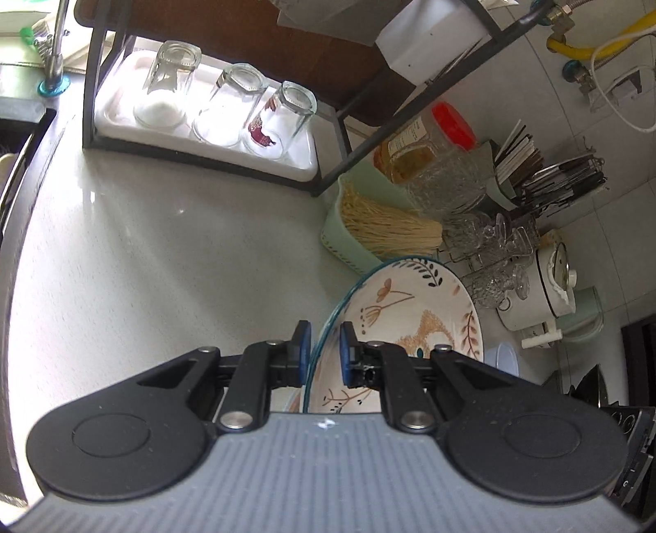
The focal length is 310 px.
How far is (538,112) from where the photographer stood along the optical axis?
456 mm

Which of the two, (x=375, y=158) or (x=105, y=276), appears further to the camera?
(x=375, y=158)

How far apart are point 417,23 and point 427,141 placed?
0.791 ft

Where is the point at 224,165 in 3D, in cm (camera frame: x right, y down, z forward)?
(-11.3, -10.0, 31.3)

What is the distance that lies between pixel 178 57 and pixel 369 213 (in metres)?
0.274

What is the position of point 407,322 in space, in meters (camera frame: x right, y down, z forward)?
(0.059, 0.049, 0.223)

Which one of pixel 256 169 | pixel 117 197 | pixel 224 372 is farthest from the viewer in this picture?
pixel 256 169

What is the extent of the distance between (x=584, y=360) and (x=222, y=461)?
136.5 cm

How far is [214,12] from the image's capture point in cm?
20.9

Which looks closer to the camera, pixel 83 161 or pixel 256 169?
pixel 83 161

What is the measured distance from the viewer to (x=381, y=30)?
0.208 metres

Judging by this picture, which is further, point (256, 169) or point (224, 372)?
point (256, 169)

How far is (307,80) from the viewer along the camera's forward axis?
1.030 feet

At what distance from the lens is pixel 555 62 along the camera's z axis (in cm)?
33.8

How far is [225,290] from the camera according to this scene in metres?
0.275

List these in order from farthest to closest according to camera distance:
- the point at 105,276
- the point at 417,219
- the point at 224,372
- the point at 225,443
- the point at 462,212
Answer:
the point at 462,212 → the point at 417,219 → the point at 105,276 → the point at 224,372 → the point at 225,443

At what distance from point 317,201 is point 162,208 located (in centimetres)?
19.7

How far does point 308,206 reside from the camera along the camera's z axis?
0.381 metres

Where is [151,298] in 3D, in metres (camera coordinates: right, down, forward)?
(-0.149, 0.035, 0.228)

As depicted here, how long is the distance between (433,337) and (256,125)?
287 millimetres

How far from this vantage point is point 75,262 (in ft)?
0.631

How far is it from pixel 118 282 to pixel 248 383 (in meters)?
0.208

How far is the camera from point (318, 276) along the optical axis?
0.350 m
